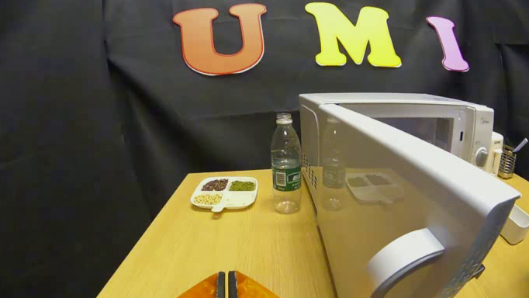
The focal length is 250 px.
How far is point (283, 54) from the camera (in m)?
0.73
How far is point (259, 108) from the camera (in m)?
0.78
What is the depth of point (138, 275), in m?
0.33
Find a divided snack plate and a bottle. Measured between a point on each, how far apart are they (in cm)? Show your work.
Divided snack plate: at (234, 199), depth ≈ 56.2 cm
Bottle: at (286, 150), depth ≈ 47.2 cm
Gap across the image ≈ 15.7 cm
Depth gap = 56.2 - 47.2 = 9.0 cm
Distance = √(gap across the image² + depth gap²) = √(15.7² + 9.0²) = 18.1 cm
